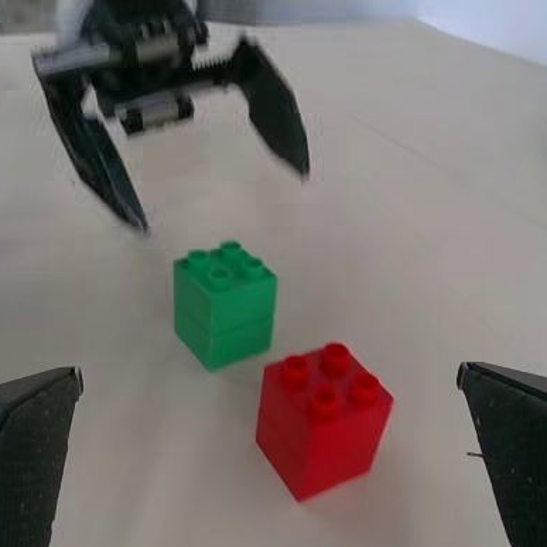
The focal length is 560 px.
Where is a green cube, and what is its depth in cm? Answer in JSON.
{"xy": [225, 289], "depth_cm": 22.0}
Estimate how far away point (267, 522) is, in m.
0.186
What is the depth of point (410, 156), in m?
0.447
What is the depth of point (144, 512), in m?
0.185
